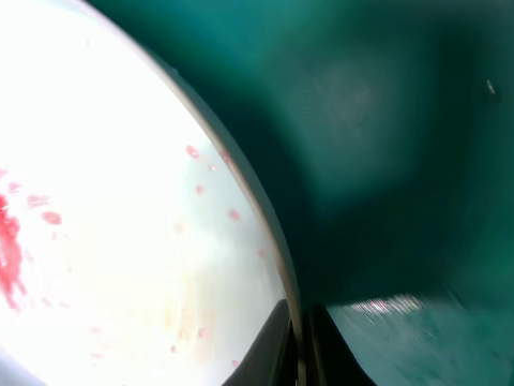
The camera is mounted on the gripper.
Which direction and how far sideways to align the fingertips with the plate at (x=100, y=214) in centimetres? It comes to 6.7 cm left.
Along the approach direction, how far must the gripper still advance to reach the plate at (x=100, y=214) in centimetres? That'd be 3.0 cm.
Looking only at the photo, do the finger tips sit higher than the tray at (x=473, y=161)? No.
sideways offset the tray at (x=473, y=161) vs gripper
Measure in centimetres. Best guess: 4.1 cm right.
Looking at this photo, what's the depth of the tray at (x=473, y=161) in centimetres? Around 8.1 cm.
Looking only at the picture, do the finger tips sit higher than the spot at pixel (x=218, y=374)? Yes.
